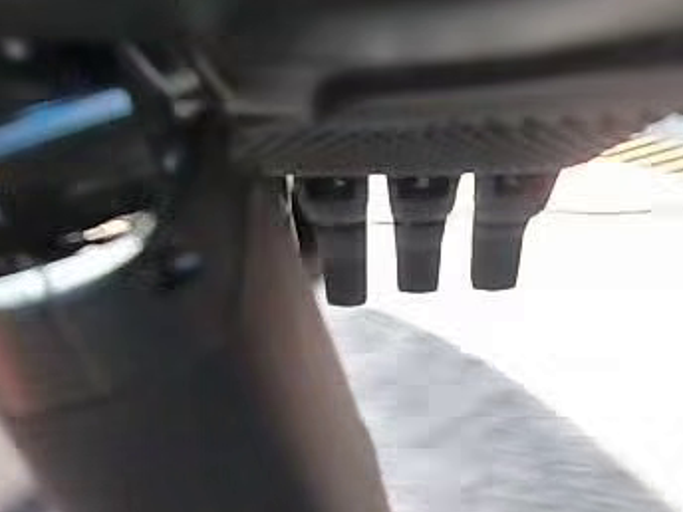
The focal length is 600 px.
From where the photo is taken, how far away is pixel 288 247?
0.06 m

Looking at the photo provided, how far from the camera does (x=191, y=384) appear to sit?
50mm

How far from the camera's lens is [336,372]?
0.214 feet

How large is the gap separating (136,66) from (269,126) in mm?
12

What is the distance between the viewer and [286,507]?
5.7 centimetres

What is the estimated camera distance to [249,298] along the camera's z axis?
5.3cm

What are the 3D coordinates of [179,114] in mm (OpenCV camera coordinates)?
(-13, -12, 52)

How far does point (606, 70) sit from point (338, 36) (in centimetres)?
2.2

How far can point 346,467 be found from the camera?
2.48 inches

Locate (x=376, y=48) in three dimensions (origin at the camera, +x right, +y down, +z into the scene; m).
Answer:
(0.003, -0.016, 0.049)

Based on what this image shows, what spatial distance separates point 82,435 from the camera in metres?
0.05

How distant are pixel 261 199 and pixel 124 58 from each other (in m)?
0.01

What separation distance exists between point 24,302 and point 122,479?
0.02 metres

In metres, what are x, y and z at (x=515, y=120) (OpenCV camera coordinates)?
(0.016, -0.012, 0.057)

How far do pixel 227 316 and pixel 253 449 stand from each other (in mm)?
13

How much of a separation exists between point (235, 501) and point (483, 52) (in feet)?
0.15

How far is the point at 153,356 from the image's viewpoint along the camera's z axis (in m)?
0.05

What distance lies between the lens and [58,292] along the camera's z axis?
45 mm
